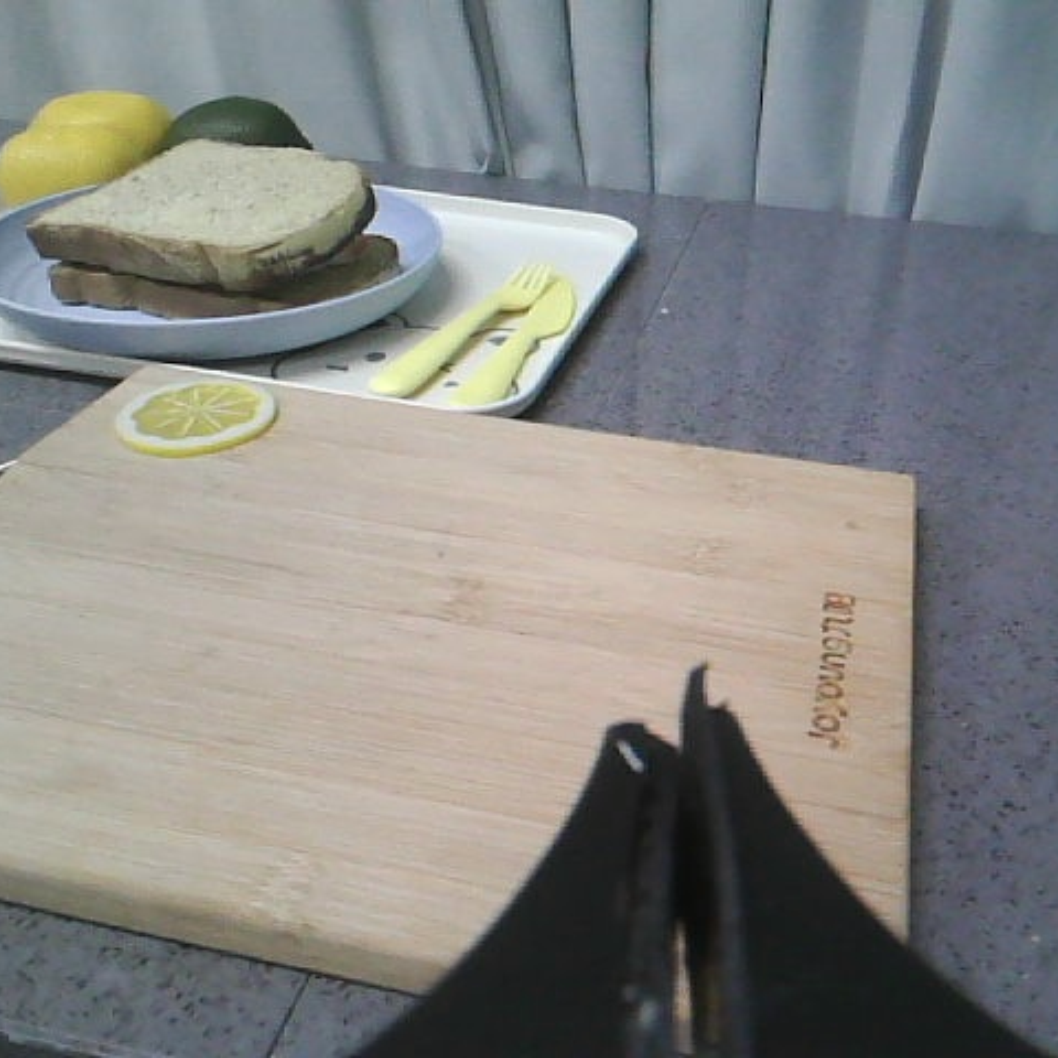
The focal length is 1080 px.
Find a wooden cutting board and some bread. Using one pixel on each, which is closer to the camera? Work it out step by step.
Wooden cutting board: pixel (292, 684), depth ≈ 31.3 cm
Bread: pixel (223, 214), depth ≈ 50.3 cm
Comparison: 31.3 < 50.3
Answer: wooden cutting board
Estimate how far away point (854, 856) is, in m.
0.27
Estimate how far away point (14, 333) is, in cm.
51.3
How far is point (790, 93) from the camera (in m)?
0.70
